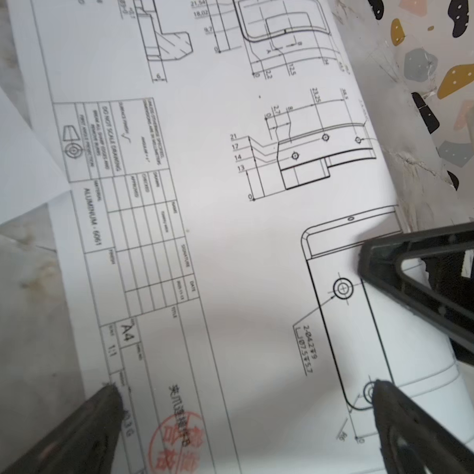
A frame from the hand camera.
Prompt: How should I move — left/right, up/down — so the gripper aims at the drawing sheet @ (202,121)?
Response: 0.02 m to the left, then 0.08 m up

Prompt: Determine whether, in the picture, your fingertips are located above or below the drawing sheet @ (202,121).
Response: below

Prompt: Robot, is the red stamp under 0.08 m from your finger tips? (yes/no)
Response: yes

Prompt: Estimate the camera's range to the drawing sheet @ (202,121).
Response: 0.13 m

